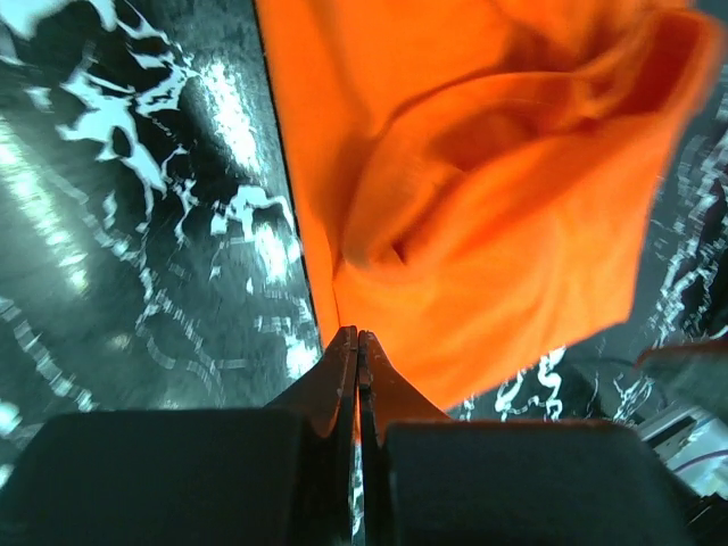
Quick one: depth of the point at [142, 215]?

152mm.

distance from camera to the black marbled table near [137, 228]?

153mm.

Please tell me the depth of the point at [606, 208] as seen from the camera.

231mm.

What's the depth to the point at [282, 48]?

143mm.

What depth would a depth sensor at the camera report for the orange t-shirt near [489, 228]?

201mm.

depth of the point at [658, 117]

202mm.

